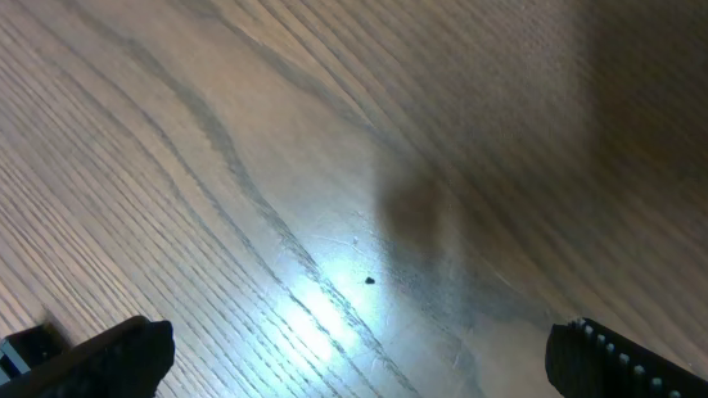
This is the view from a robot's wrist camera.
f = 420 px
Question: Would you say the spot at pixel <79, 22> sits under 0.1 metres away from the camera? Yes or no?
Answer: no

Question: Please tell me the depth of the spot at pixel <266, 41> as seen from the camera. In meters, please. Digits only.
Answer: 0.207

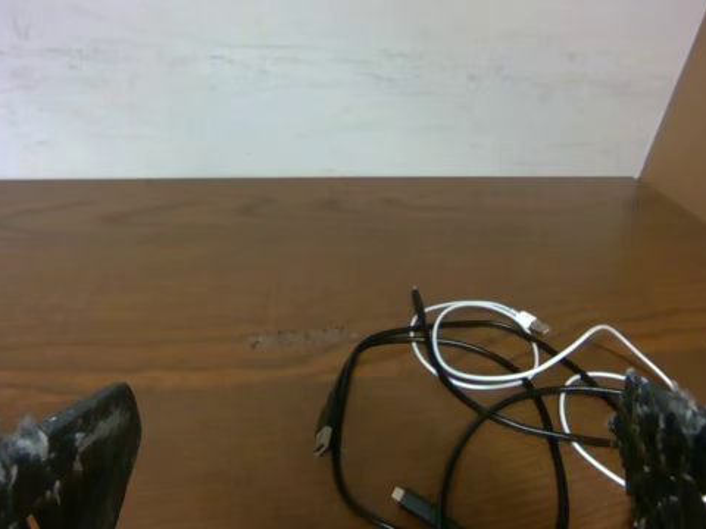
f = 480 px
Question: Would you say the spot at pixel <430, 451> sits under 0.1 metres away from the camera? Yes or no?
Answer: no

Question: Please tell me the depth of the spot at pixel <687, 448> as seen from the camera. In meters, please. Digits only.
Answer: 0.072

